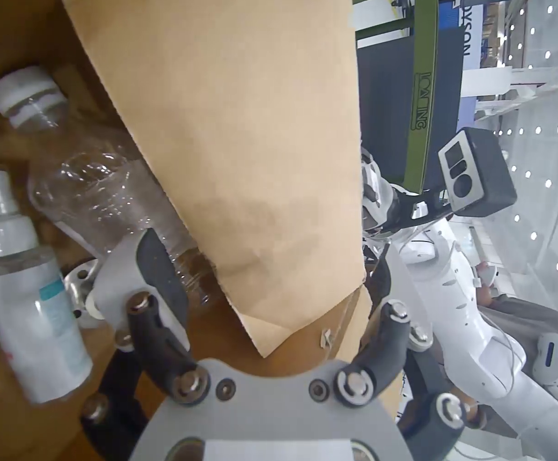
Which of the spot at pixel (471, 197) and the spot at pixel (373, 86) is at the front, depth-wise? spot at pixel (471, 197)
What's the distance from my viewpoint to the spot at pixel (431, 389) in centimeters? 6.7
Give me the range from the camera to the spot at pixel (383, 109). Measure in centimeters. 99.1
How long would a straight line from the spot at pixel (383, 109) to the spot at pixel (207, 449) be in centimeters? 122.2
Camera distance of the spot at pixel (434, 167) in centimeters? 105.6
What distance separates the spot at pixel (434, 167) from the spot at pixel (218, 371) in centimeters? 130.8
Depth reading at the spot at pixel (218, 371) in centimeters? 5.9
